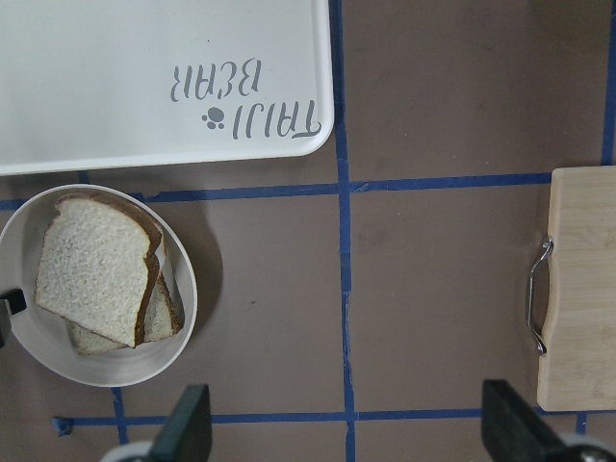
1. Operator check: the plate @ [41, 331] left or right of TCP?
Left
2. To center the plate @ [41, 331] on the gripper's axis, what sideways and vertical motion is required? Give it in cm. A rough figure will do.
28 cm to the left and 7 cm down
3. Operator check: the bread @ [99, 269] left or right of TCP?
Left
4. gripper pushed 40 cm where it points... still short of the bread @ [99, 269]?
No
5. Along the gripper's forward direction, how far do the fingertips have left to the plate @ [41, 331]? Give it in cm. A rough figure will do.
27 cm
